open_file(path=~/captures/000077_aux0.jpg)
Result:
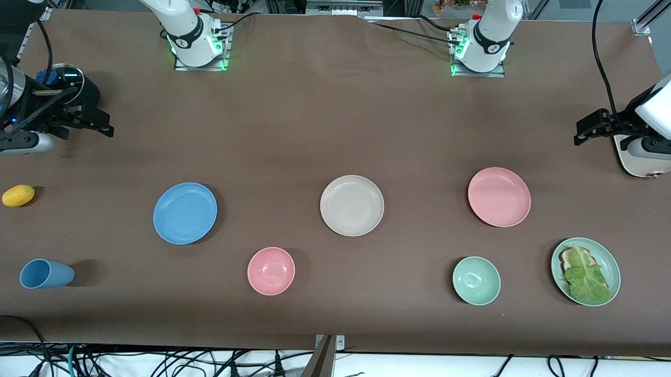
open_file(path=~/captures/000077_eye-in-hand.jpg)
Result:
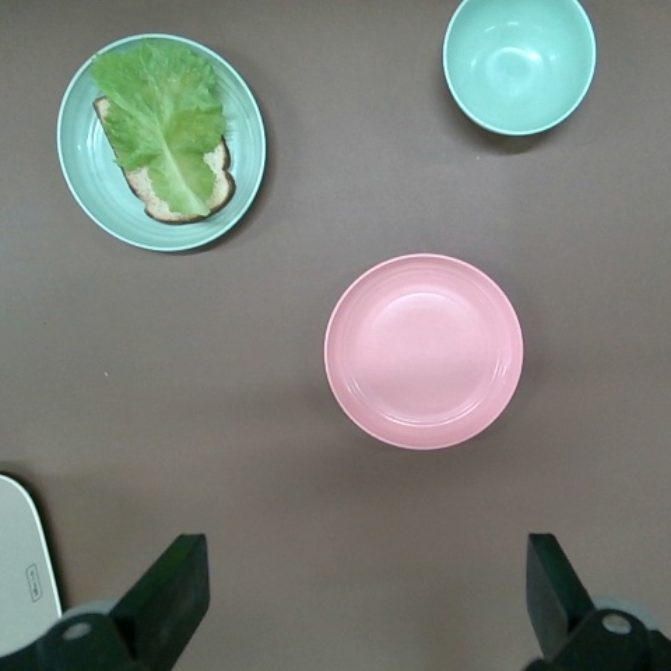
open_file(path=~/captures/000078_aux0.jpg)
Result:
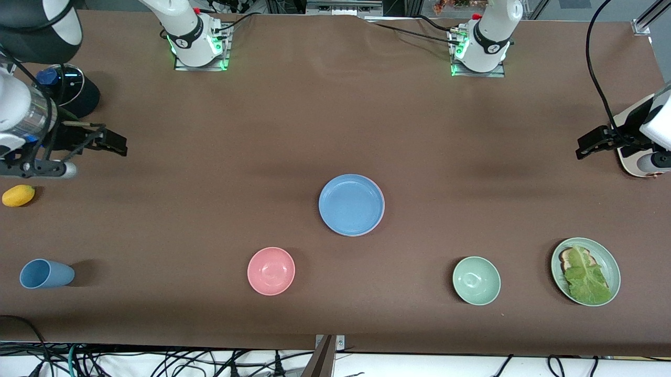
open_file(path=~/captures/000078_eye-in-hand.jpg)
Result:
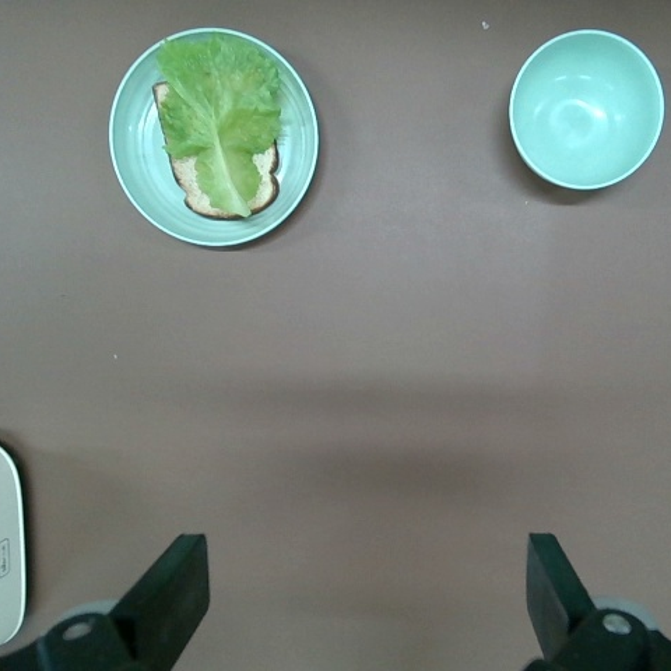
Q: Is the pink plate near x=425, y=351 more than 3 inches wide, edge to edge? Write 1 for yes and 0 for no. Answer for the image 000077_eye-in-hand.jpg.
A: 1
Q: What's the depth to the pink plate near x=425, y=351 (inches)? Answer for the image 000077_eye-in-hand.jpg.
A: 22.1 inches.
